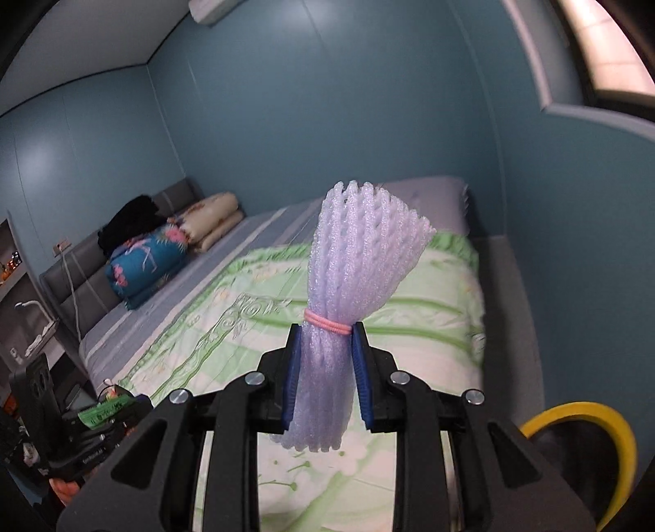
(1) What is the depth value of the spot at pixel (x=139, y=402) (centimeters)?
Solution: I'd estimate 17.5 cm.
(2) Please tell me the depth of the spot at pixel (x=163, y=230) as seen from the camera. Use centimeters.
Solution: The spot at pixel (x=163, y=230) sits about 147.5 cm away.
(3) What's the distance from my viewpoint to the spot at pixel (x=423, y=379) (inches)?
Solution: I'd say 13.9 in.
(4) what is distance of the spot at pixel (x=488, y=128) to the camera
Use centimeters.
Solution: About 106.6 cm.
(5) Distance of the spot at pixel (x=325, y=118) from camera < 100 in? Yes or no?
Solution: yes
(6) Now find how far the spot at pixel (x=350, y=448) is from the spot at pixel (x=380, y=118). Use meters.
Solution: Estimated: 1.584 m.
